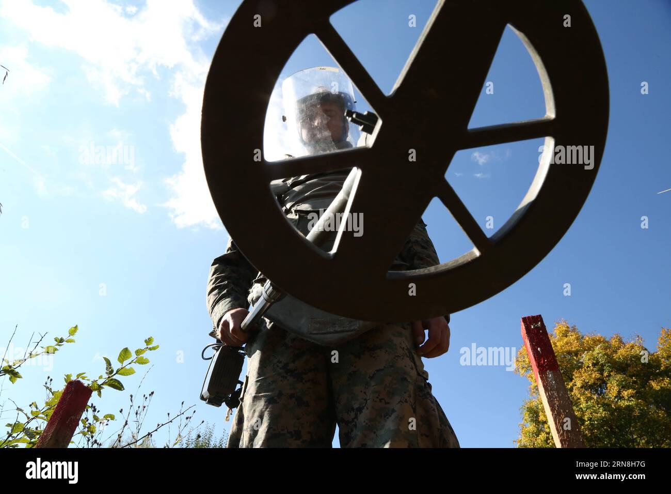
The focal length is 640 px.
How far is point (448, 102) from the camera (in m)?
1.218
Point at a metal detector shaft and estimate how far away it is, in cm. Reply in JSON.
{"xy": [311, 237], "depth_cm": 134.7}
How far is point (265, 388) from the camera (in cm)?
156.0
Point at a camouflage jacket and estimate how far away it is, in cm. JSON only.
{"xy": [245, 275], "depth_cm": 188.1}
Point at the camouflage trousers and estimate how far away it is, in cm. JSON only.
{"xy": [337, 394], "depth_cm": 153.1}
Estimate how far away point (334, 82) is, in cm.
196.0
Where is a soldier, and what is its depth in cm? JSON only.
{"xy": [349, 363], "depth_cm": 154.3}
